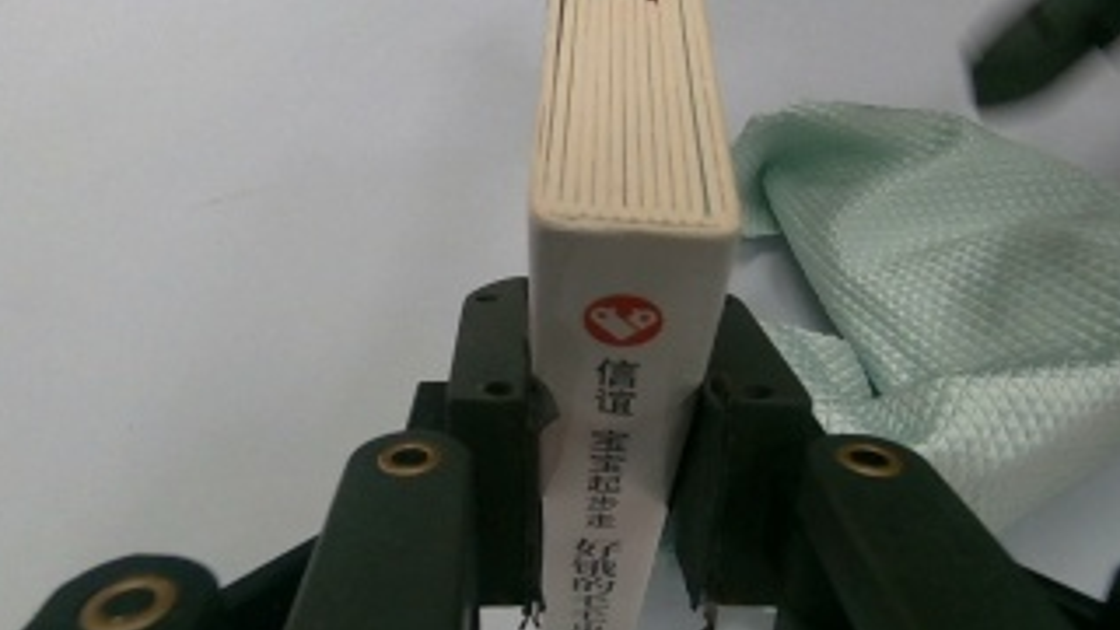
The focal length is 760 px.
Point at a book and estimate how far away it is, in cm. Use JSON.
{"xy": [635, 204], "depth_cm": 7.0}
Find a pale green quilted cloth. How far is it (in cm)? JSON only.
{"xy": [1009, 288], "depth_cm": 19.0}
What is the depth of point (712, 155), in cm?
7.4
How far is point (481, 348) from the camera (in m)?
0.09
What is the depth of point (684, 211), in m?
0.07
